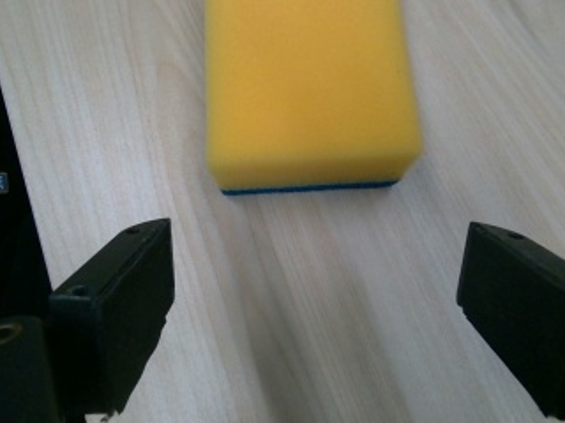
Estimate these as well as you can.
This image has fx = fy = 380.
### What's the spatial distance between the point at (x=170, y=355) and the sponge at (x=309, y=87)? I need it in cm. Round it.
My estimate is 11 cm.

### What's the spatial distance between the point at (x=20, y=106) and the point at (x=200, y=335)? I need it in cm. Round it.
My estimate is 12 cm.

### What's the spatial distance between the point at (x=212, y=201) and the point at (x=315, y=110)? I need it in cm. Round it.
My estimate is 6 cm.

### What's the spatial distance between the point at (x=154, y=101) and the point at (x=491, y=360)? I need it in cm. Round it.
My estimate is 17 cm.

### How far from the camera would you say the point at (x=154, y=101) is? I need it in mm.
It's roughly 162 mm from the lens.

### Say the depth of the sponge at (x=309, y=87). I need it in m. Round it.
Looks like 0.13 m.

